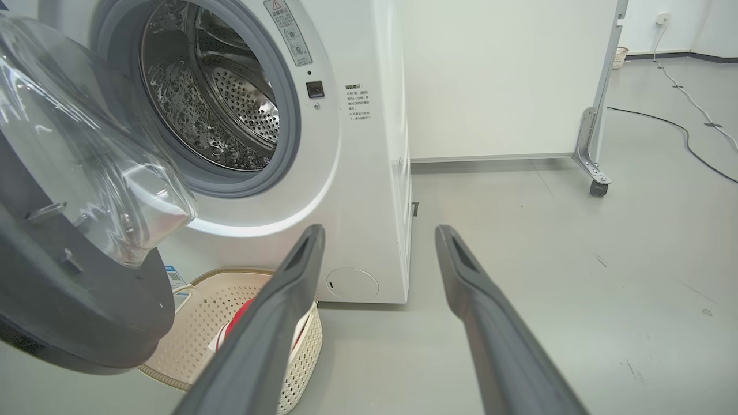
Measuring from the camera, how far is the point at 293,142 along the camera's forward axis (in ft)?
1.31

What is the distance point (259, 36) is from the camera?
326mm

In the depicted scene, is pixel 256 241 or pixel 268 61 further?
pixel 256 241

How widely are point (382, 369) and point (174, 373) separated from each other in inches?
13.67

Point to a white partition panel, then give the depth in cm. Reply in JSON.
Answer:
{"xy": [507, 75], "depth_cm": 78.3}

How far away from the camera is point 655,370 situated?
414 mm

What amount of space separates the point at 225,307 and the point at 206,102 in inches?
19.06

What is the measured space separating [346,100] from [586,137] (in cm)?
86.2

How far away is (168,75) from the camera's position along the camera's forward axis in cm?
56.5

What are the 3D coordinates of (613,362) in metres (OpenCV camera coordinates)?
(0.399, 0.252, 0.436)

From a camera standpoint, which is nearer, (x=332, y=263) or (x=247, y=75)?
(x=332, y=263)

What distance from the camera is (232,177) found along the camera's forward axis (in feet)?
1.67

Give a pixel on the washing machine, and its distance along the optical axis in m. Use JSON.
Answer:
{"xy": [357, 190], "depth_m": 0.412}

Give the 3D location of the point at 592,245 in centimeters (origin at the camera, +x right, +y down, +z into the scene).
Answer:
(53.1, 9.3, 64.8)

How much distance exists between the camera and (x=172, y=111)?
0.53 meters

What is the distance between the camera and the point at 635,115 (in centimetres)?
121.6

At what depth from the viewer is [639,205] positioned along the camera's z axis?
736 mm

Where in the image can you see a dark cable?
(687,138)

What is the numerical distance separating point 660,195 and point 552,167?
0.29m

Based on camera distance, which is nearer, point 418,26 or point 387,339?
point 387,339
